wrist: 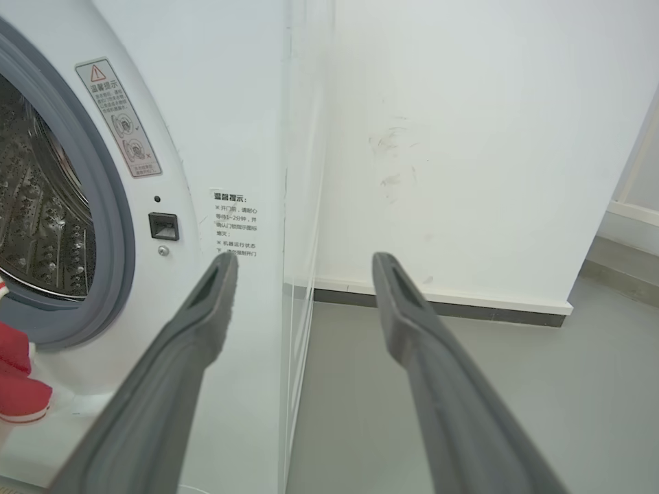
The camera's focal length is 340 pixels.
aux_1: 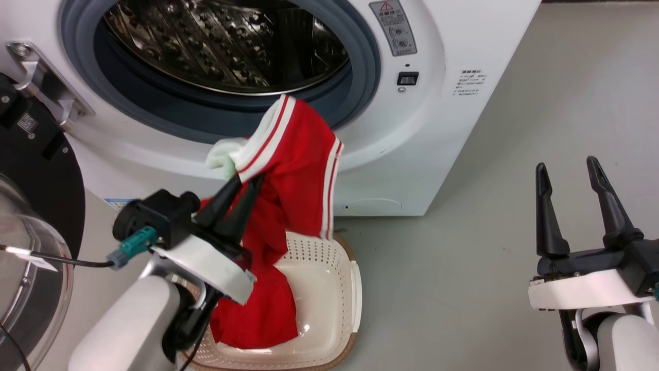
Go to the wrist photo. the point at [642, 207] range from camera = 1.271 m
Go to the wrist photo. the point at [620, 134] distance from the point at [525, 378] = 0.577 m
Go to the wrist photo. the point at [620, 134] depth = 0.762 m
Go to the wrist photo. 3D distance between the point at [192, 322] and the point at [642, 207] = 1.670 m
